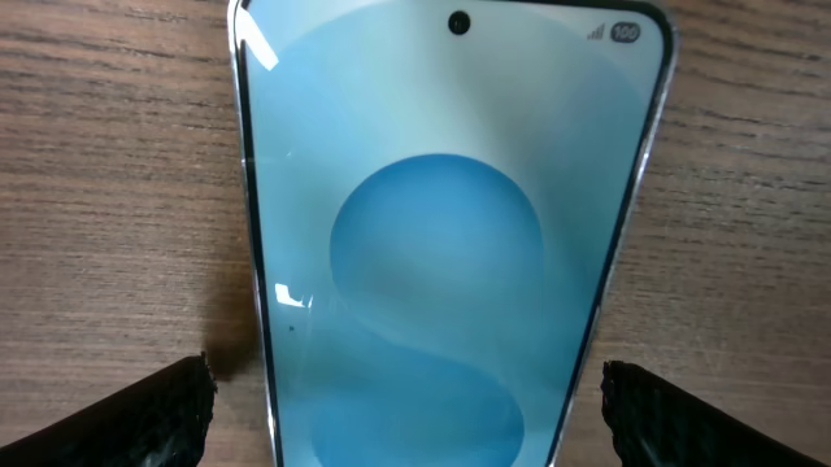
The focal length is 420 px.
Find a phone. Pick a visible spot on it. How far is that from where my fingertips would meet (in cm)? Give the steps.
Where the fingertips would meet: at (412, 383), depth ≈ 9.5 cm
Phone: at (448, 117), depth ≈ 7.2 cm
Ahead = object depth − fingertip depth = 7.2 − 9.5 = -2.3 cm
Right of the fingertips ≈ 0.6 cm
Down from the fingertips ≈ -5.4 cm
Total distance = √(ahead² + right² + down²) = √((-2.3)² + 0.6² + (-5.4)²) = 5.9 cm
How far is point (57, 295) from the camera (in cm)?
9.1
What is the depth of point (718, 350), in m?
0.106
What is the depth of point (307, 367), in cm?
9.3
